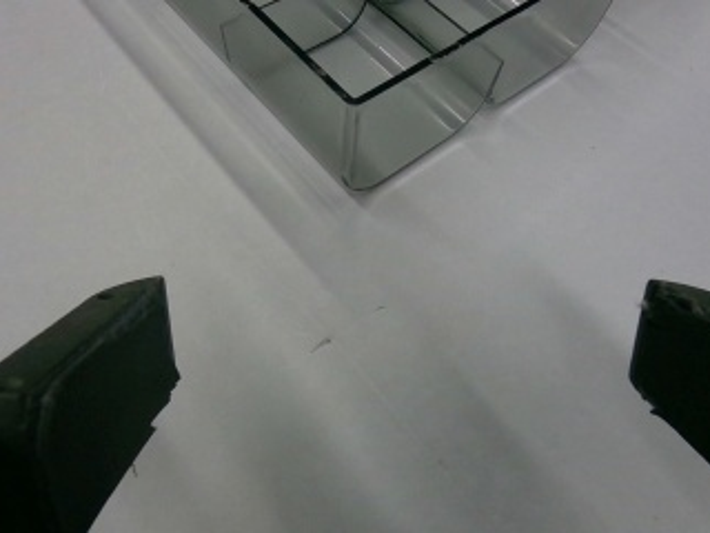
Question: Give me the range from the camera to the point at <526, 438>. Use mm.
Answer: Around 124 millimetres.

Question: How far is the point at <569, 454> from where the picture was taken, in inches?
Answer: Around 4.8 inches.

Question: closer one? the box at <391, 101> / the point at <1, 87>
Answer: The box at <391, 101>.

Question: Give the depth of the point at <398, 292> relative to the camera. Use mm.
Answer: Around 139 millimetres.

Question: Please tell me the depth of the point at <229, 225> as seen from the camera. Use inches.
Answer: Around 5.7 inches.

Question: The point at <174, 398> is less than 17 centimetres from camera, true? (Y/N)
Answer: Y.

